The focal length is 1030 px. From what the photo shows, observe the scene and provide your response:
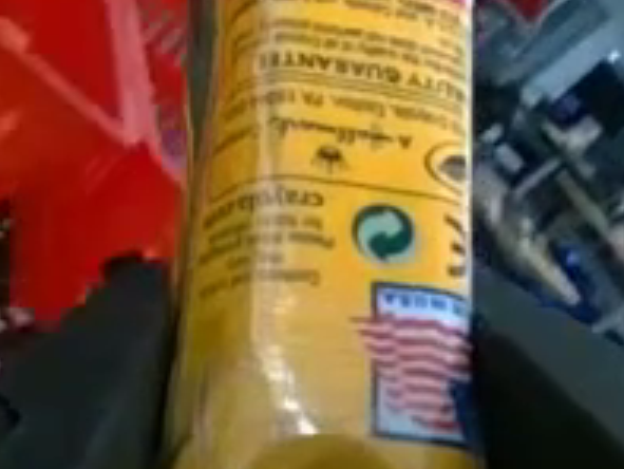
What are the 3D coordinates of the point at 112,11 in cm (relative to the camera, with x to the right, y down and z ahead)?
(-4.8, -5.3, 23.4)

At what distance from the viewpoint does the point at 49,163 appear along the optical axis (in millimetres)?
191

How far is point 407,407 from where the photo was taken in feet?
0.295

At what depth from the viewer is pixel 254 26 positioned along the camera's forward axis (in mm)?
100

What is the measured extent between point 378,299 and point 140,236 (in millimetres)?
126

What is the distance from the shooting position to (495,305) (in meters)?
0.094

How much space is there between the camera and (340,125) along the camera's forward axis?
9.8cm

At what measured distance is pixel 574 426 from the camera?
75 millimetres

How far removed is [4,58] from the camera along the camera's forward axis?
172 mm

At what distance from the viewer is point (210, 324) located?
93 mm

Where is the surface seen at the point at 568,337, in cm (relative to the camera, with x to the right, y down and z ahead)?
(2.0, 0.8, 8.7)

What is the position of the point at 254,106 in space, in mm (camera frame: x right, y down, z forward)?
(-6, -12, 97)

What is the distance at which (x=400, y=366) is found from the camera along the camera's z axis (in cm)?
9.1
